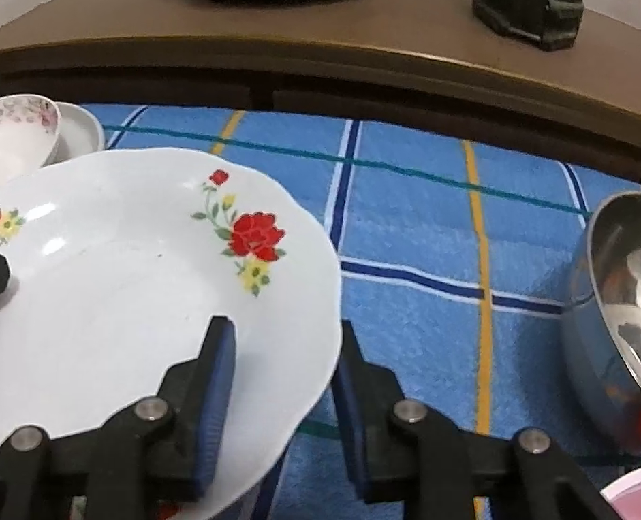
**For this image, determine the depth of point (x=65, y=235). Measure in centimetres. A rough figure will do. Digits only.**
16

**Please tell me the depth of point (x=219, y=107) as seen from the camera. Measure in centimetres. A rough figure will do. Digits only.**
32

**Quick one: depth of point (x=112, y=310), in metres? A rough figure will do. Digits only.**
0.15

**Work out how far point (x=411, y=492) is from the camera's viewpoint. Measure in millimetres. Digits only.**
68

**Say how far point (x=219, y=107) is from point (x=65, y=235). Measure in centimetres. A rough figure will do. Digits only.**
20

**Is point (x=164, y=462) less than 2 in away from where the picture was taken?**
Nope.

